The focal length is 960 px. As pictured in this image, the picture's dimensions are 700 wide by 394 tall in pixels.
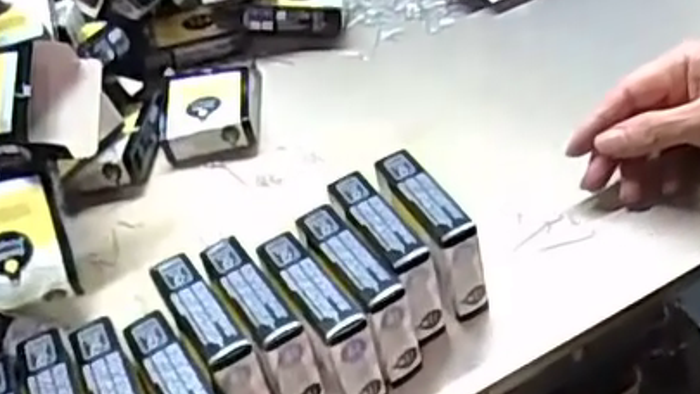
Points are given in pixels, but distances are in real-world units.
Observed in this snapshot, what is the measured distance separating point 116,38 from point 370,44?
16.7cm

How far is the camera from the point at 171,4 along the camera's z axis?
0.703m

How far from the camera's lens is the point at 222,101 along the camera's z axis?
0.596 metres

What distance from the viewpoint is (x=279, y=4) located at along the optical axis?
65.7 centimetres

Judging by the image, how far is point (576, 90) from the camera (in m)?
0.654

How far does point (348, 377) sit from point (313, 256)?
55mm

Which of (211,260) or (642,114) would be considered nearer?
(211,260)

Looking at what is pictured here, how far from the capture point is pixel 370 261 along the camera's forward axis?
42.2 cm

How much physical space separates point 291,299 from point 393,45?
29.7 centimetres

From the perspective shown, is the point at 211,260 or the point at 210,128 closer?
the point at 211,260

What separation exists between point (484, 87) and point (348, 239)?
259 mm

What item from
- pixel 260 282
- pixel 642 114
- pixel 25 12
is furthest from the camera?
pixel 25 12

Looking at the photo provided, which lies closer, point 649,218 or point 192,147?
point 649,218

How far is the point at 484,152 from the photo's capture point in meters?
0.656

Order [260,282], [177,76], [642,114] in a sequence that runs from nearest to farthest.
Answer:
[260,282], [642,114], [177,76]

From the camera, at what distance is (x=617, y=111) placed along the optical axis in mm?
490

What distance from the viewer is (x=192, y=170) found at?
588 mm

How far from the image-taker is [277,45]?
0.669m

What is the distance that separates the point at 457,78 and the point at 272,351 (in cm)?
30.9

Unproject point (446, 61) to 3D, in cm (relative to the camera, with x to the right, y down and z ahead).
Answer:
(6.7, -9.4, 65.9)

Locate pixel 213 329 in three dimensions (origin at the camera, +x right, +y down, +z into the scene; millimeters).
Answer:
(-56, 55, 409)

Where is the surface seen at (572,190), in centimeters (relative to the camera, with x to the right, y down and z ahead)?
(15.3, -0.4, 65.0)

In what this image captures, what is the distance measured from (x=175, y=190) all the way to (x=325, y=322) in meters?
0.208
